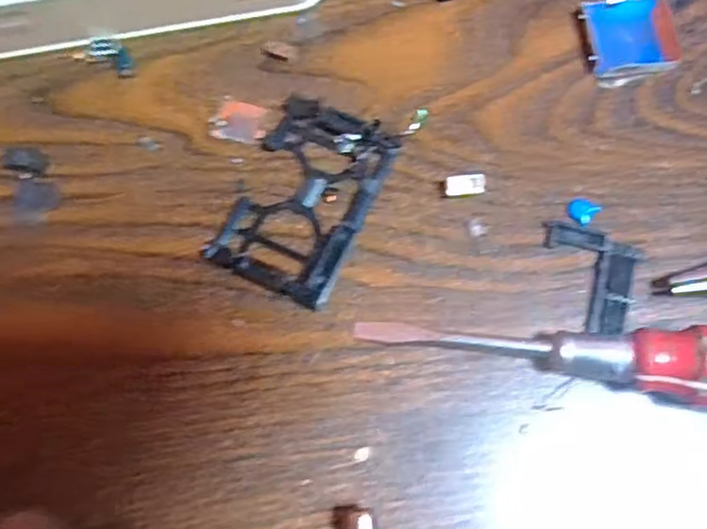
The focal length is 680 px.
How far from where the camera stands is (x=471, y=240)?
0.21 meters

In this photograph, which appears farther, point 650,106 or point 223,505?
point 650,106

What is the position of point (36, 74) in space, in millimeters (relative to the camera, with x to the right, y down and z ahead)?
(-105, -63, 225)

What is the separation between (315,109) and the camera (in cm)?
22.2

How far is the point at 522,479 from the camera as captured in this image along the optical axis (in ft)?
0.65

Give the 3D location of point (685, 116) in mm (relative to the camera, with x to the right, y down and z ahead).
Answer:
(110, -49, 227)

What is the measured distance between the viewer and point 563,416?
7.98 inches

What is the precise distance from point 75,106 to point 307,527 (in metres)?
0.15

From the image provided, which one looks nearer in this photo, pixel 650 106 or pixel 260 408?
pixel 260 408

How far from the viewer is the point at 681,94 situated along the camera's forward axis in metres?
0.23

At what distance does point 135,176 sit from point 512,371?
0.13 metres

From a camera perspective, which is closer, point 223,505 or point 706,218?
point 223,505

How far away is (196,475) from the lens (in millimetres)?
198

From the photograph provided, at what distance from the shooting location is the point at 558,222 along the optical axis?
0.22 metres

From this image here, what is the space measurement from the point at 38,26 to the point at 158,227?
7.8cm

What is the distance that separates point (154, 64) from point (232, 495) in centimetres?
14.1

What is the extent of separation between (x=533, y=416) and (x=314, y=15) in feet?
0.50

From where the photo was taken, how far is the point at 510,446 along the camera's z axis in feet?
0.66

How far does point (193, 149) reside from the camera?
223 mm

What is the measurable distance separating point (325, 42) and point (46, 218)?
4.25 inches

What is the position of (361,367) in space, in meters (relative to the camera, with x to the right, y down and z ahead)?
(0.002, 0.031, 0.206)
